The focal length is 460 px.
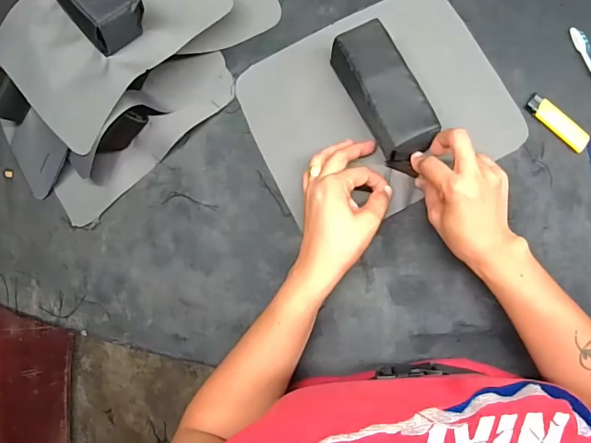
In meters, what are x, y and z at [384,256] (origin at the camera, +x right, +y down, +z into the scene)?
(0.089, 0.037, 0.453)

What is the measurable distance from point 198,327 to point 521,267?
0.328 metres

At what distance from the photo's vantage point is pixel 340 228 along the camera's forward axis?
1.286 ft

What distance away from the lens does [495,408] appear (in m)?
0.245

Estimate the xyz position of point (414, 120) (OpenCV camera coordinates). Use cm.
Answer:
(11.0, -9.2, 40.1)

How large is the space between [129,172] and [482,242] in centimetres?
38.9

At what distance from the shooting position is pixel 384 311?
0.444 m

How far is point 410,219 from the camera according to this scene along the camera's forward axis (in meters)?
0.449

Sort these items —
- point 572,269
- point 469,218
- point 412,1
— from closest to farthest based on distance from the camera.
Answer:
1. point 469,218
2. point 572,269
3. point 412,1

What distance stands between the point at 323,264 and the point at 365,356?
0.123m

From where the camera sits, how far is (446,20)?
456mm

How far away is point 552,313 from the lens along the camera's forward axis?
34.8 centimetres

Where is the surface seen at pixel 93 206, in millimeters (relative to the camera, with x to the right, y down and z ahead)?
(-244, -12, 510)

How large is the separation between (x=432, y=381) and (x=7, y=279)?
0.541m

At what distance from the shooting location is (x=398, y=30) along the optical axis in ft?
1.509

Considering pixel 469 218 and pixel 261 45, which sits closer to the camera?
pixel 469 218

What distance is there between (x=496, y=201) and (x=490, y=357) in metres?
0.167

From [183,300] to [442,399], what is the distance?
0.993ft

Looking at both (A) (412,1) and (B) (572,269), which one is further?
(A) (412,1)

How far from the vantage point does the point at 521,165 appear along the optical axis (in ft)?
1.420

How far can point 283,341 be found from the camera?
38.9cm

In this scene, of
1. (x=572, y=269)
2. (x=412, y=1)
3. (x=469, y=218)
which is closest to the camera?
(x=469, y=218)

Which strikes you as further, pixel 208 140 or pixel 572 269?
pixel 208 140
